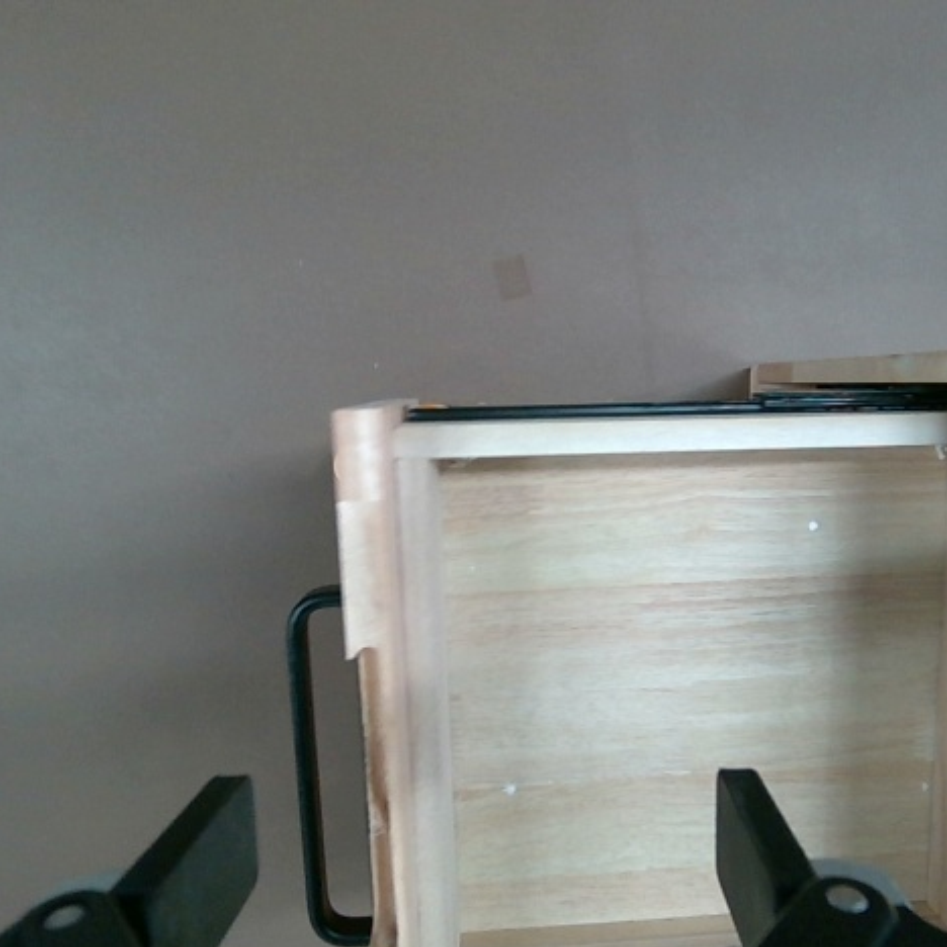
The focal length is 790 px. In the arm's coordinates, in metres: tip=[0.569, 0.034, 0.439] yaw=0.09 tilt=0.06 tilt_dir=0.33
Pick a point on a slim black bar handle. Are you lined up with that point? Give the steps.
Slim black bar handle: pixel (326, 929)
Where the gripper would land: (484, 538)
Error right in the image ≈ -0.074 m
Error up in the image ≈ -0.166 m
Image right, in the arm's axes = (cos(yaw), sin(yaw)) = (cos(0.09), sin(0.09)) = (0.996, 0.090)
Image up, in the arm's axes = (-sin(yaw), cos(yaw)) = (-0.090, 0.996)
Move = error right × image right + error up × image up = -0.074 × (0.996, 0.090) + (-0.166) × (-0.090, 0.996) = (-0.059, -0.172) m
New position = tip + move = (0.569, 0.034) + (-0.059, -0.172) = (0.510, -0.138) m
Length of the move = √((-0.059)² + (-0.172)²) = 0.182 m
Lined up (within 0.02 m)? 0.182 ≥ 0.02, so no
